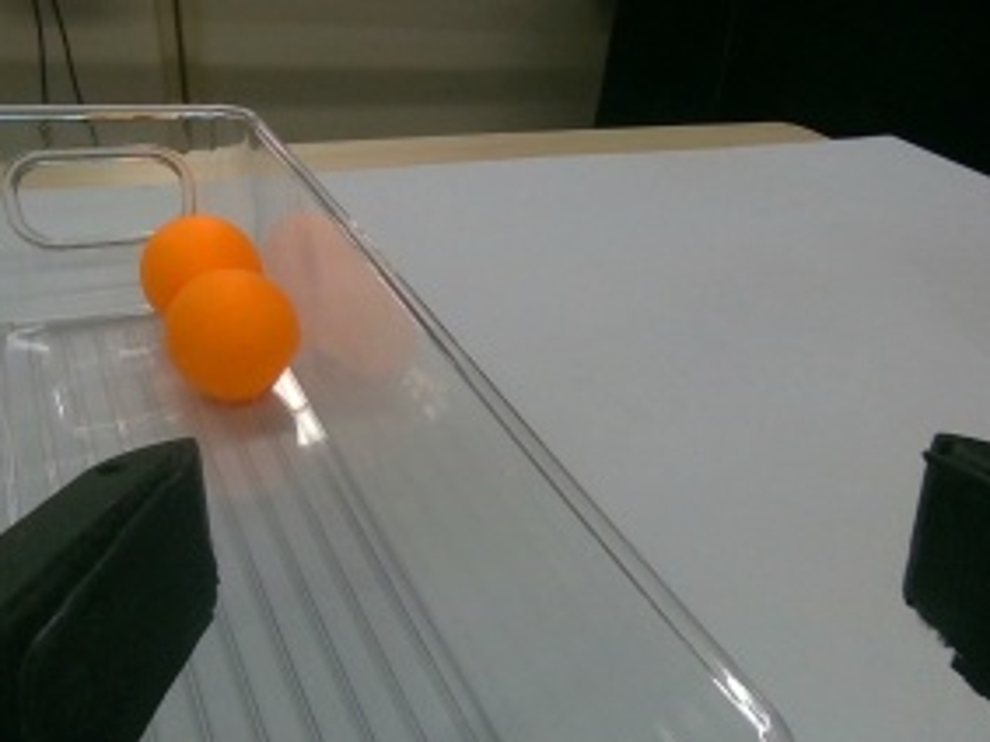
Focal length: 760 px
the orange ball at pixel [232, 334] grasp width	37 millimeters
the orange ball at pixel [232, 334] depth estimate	222 millimeters
